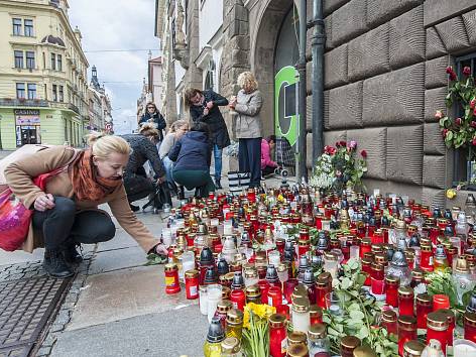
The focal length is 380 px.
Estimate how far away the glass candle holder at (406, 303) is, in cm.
171.8
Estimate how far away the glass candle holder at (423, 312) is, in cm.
164.1
